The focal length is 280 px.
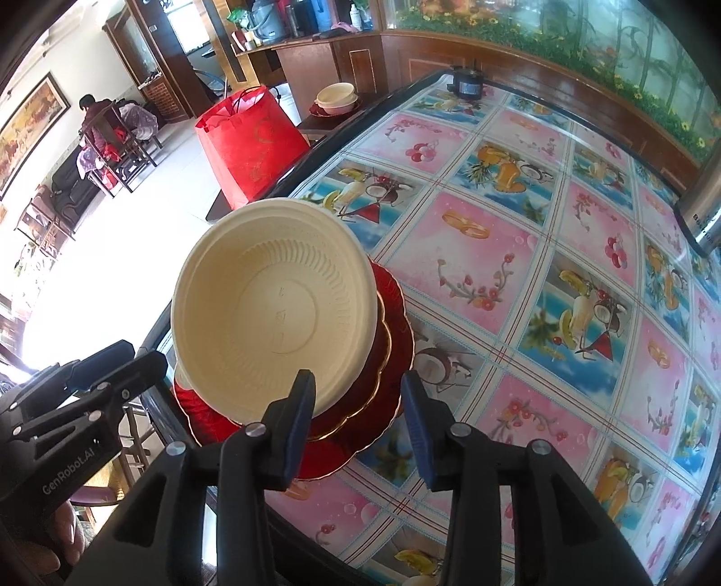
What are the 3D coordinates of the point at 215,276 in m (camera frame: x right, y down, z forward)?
(-0.104, -0.021, 0.184)

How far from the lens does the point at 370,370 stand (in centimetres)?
18.8

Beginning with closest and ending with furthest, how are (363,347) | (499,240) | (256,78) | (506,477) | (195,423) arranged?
(506,477)
(363,347)
(195,423)
(499,240)
(256,78)

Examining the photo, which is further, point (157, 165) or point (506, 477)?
point (157, 165)

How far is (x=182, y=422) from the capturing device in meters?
0.215

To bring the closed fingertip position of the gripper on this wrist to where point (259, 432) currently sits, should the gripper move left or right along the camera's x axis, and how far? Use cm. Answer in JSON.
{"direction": "left", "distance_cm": 3.1}

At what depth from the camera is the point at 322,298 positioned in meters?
0.191

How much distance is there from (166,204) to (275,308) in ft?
6.940

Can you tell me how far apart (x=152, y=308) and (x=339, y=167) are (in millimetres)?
1461

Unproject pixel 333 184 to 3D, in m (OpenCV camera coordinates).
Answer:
(-0.029, -0.148, 0.318)

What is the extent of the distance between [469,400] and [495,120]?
16.83 inches

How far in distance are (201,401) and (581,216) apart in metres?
0.450

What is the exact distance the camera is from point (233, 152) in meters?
0.491

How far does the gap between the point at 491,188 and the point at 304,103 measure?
5.085 ft

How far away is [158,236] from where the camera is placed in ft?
4.868

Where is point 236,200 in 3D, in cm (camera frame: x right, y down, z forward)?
(-32.3, -27.8, 65.5)

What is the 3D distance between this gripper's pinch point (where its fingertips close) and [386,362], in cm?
5.8

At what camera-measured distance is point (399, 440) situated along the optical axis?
7.64 inches

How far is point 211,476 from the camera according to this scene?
64 millimetres

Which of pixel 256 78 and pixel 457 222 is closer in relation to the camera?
pixel 457 222

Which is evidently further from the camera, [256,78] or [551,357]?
[256,78]

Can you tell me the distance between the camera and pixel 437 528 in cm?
15.6

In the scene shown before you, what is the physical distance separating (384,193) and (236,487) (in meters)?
0.306

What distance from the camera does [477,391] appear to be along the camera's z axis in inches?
7.87

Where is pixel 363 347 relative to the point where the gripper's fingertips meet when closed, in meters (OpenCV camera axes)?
(0.002, -0.014, 0.016)

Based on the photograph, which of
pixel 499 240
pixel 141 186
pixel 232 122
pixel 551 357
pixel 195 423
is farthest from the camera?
pixel 141 186

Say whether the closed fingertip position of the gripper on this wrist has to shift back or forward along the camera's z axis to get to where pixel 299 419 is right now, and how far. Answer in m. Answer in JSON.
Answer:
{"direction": "back", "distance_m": 0.042}
